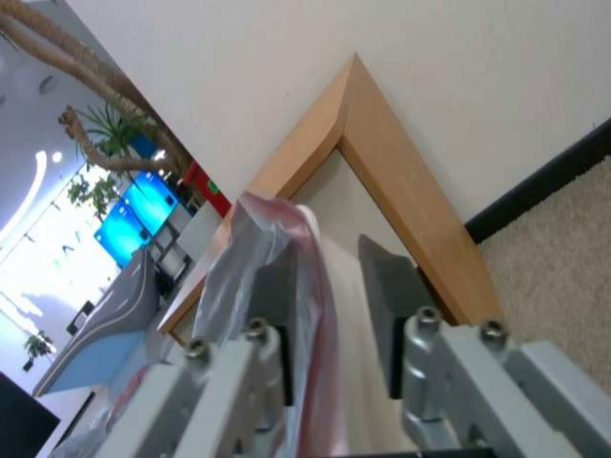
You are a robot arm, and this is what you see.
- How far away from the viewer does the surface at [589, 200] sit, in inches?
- It's about 23.2 in away.
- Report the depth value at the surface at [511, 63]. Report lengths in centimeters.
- Estimated at 57.6 cm.
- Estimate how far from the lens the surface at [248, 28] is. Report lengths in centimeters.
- Approximately 63.8 cm.
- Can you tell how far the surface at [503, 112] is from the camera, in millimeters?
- 611 mm from the camera.
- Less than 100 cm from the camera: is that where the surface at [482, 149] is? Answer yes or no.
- Yes.
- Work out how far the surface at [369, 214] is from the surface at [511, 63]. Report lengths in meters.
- I get 0.435 m.
